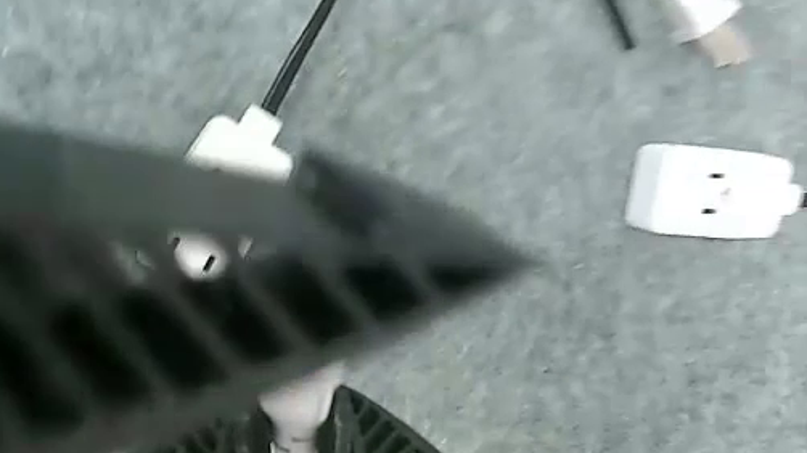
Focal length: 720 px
<question>I'd like to know the width of the white plug located at (690, 191). No need to be exact. Spell it out.</question>
<answer>Three centimetres.</answer>
<question>Check the length of the white plug located at (690, 191). No need to be exact. Spell it out.</question>
<answer>Six centimetres.</answer>
